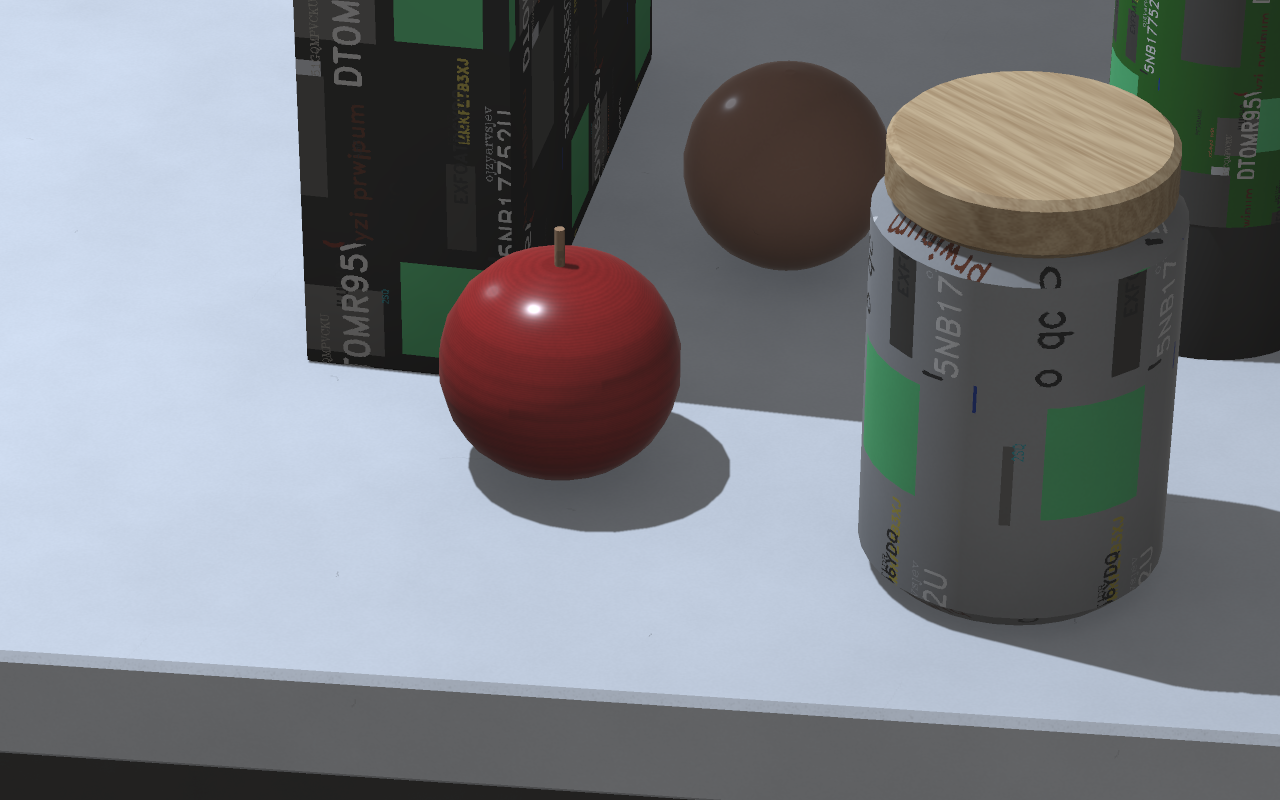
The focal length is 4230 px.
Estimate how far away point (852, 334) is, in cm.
112.8
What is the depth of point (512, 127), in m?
1.069
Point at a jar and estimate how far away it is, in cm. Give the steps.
Pixel: (1022, 346)
Edges: (1013, 624), (1035, 71)
Span in the image = √((1035 − 1013)² + (624 − 71)²) = 553 px
Actual span ≈ 13.1 cm
Distance from the camera = focal length × actual span ÷ span in the image = 4230 × 13.1 ÷ 553 = 100.2 cm
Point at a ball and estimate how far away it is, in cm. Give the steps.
Pixel: (785, 165)
Edges: (756, 264), (812, 63)
Span in the image = √((812 − 756)² + (264 − 63)²) = 209 px
Actual span ≈ 5.6 cm
Distance from the camera = focal length × actual span ÷ span in the image = 4230 × 5.6 ÷ 209 = 113.3 cm
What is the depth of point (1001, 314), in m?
0.961
